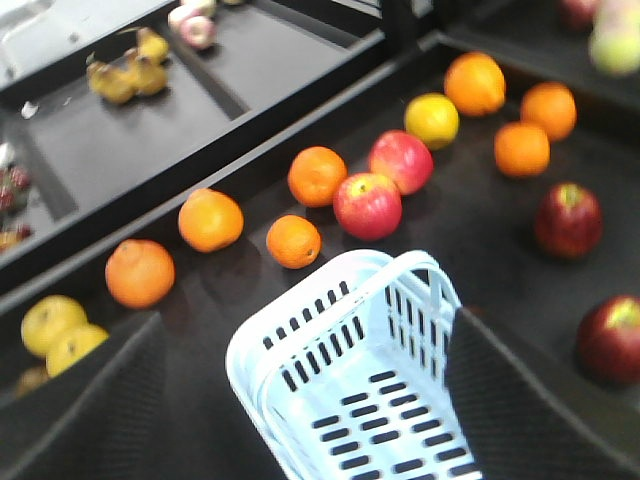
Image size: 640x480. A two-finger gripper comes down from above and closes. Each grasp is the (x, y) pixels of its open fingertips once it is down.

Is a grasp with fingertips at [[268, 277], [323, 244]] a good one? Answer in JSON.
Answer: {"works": false, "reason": "slips"}

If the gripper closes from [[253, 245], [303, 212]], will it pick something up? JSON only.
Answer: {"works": false, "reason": "slips"}

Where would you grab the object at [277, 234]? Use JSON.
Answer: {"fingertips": [[268, 260], [318, 226]]}

